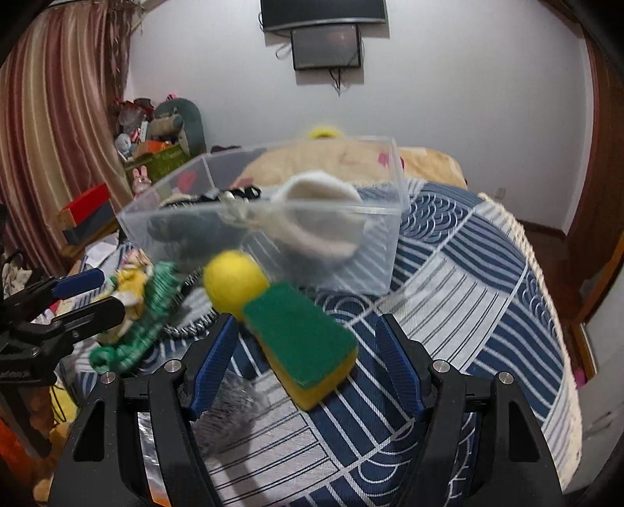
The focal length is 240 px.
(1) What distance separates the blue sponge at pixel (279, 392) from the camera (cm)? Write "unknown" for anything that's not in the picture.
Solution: unknown
(2) Any green-and-yellow sponge in view? (yes/no)
Solution: Yes
(3) Distance between the surface at (164, 266) and the surface at (284, 125) please
(in cm)
Solution: 153.7 centimetres
(4) Find any box. Give the pixel, then the depth in cm. Write "unknown" for anything that's not in the picture.
Solution: (374, 249), 13.8 centimetres
(5) Which object has the greater depth, the surface at (455, 227) or the surface at (433, 115)?
Solution: The surface at (433, 115)
(6) Do you have the ball in sight? (yes/no)
Solution: Yes
